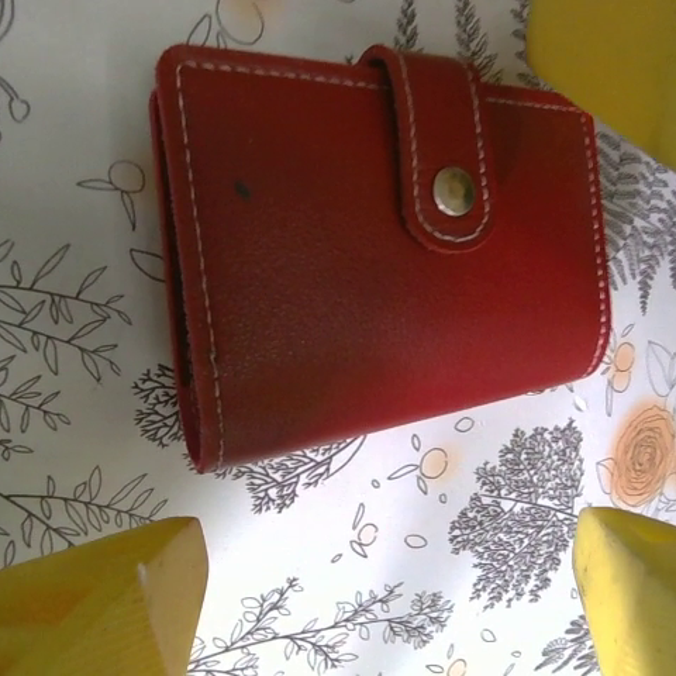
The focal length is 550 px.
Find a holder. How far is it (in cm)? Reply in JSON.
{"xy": [375, 240], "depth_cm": 10.4}
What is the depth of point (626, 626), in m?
0.075
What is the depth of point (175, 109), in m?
0.088
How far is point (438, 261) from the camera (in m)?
0.111
